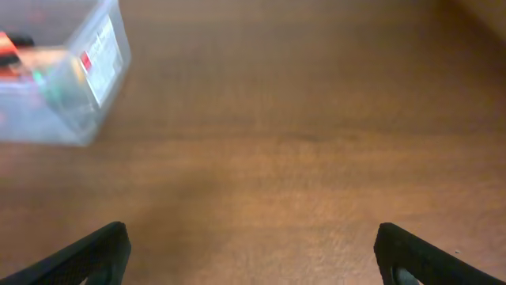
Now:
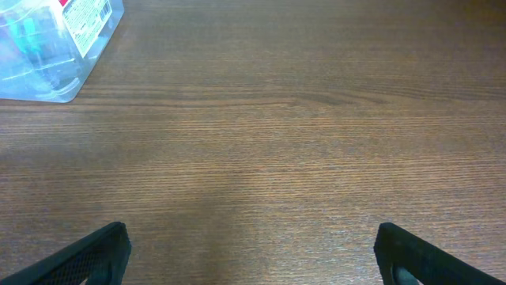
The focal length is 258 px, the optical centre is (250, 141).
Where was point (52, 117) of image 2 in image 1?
[72, 157]
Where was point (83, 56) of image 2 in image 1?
[100, 106]
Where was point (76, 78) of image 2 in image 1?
[94, 123]
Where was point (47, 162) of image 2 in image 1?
[69, 198]
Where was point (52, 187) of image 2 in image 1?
[74, 220]
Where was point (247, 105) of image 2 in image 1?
[239, 144]
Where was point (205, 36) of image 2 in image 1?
[203, 80]
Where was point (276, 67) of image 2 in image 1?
[264, 108]
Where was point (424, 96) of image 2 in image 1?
[393, 132]
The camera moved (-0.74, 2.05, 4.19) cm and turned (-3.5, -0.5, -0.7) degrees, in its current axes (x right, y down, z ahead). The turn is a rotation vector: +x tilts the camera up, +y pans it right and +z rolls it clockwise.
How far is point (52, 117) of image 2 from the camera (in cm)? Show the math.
Match in image 1: (72, 157)
Lens distortion: small
Without the rotation = (72, 157) rotated by (3.5, 0.5, 0.7) degrees = (76, 139)
Parallax in x = 76 - 52 = 24 px
Pixels from centre = 76 - 250 = -174 px
Depth = (focal length · move right - pixels from centre · move ahead) / parallax = (258 · (-0.74) - (-174) · 4.19) / 24 = (-190.92 - (-729.06)) / 24 = 538.14 / 24 = 22.4 cm
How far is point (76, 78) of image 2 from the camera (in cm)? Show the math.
Match in image 1: (94, 123)
Lens distortion: small
Without the rotation = (94, 123) rotated by (3.5, 0.5, 0.7) degrees = (96, 105)
Parallax in y = 105 - 78 = 27 px
Pixels from centre = 105 - 141 = -36 px
Depth = (focal length · move down - pixels from centre · move ahead) / parallax = (258 · 2.05 - (-36) · 4.19) / 27 = (528.9 - (-150.84)) / 27 = 679.74 / 27 = 25.2 cm
